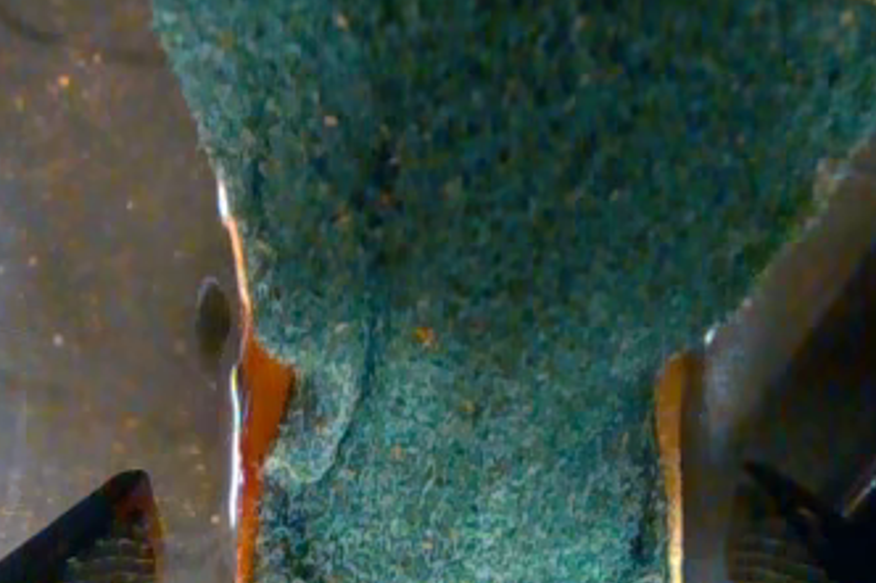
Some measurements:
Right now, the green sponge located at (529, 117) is 5.1 centimeters from the gripper tips.
